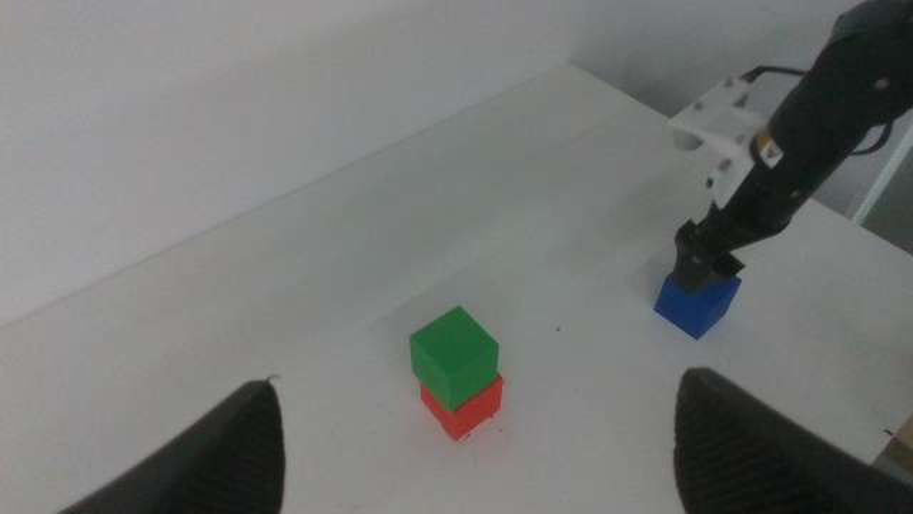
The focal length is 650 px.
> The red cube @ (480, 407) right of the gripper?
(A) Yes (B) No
(A)
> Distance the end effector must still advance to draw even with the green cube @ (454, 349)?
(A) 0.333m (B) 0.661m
(A)
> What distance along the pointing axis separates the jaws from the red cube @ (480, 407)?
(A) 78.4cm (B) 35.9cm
(B)
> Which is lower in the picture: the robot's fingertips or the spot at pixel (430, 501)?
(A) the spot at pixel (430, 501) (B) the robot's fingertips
(A)
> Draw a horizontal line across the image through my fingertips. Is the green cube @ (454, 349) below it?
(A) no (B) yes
(A)
